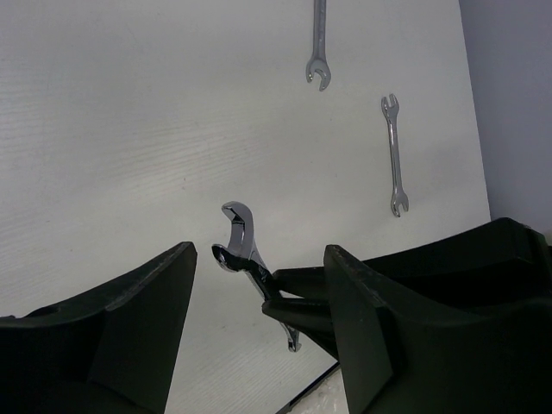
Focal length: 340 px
- the stamped wrench near [240, 256] left/right from fingers: Left: 9 millimeters.
- distance from camera to the stamped wrench near [240, 256]: 150 millimeters.
